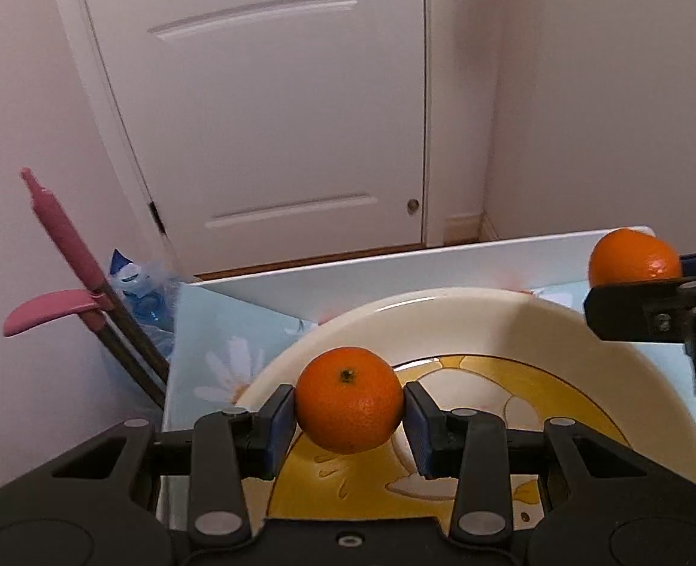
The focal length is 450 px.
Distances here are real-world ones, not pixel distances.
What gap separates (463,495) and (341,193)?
1.19 metres

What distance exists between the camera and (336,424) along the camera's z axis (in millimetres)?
133

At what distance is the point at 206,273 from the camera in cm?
137.0

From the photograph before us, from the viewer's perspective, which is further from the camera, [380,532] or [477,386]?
[477,386]

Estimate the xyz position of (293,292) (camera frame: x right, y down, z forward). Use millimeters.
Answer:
(-26, 4, 215)

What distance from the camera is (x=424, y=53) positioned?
0.95 meters

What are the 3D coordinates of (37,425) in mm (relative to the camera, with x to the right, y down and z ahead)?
(-541, 243, 611)

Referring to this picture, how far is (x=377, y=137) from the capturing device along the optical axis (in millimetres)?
1109

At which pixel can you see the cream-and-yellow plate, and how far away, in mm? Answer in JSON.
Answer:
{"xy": [626, 352], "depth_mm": 169}

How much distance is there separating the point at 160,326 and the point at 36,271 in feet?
0.93

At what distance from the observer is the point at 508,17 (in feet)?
2.84

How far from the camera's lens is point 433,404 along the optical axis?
0.402ft

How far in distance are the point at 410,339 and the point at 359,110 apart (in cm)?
96.0

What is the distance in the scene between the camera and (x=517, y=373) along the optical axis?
197 mm

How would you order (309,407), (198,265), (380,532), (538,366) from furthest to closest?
(198,265) > (538,366) > (309,407) > (380,532)

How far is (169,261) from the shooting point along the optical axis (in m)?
1.29

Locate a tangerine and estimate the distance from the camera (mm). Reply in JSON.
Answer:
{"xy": [349, 398], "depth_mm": 134}

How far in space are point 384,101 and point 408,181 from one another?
26.4 centimetres

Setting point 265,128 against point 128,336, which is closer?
point 128,336
